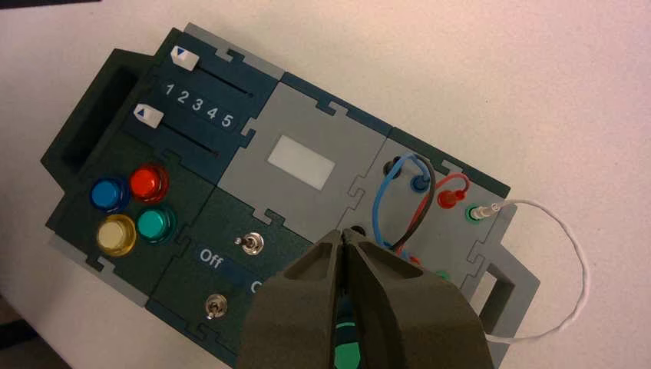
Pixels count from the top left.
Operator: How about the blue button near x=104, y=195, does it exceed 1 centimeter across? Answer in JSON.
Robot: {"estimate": true}
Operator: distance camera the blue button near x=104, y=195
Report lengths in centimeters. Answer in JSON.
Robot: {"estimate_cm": 25.5}
